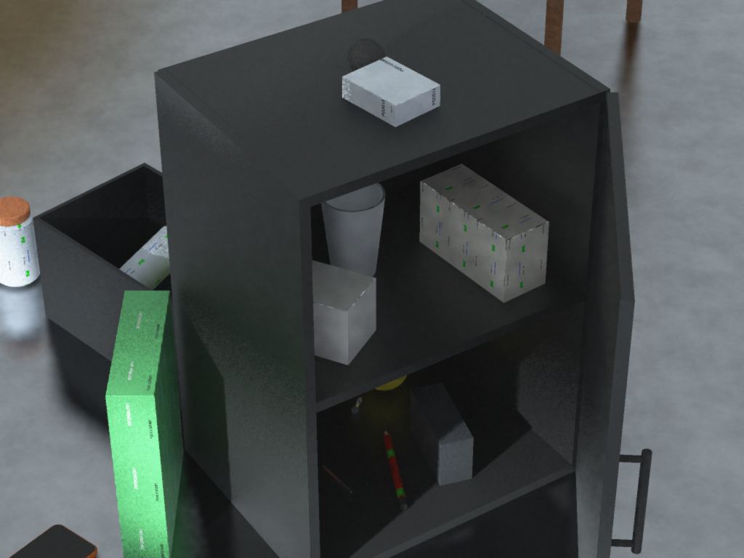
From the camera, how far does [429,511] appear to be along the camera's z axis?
7.624 feet

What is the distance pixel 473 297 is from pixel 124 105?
1.124 metres

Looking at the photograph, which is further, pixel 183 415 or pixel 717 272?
pixel 717 272

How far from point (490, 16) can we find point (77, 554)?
820 millimetres

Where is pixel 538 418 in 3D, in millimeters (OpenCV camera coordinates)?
(217, 181, 2427)

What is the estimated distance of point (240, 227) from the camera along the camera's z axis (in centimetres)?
204.8

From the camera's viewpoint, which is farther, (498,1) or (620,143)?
(498,1)

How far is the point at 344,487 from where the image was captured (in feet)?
7.747

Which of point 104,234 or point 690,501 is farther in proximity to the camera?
point 104,234

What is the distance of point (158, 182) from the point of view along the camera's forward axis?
2.677m

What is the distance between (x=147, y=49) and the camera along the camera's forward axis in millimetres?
3318

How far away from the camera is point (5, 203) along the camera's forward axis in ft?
8.834

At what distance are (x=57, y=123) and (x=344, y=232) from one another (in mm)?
1056

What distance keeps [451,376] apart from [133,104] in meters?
0.911

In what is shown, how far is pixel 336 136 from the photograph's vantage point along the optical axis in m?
1.999

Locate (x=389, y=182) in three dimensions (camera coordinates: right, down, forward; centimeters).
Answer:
(2.2, -12.5, 240.7)

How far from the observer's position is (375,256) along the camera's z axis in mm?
2245

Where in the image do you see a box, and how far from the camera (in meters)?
[483, 232], 2.196 meters
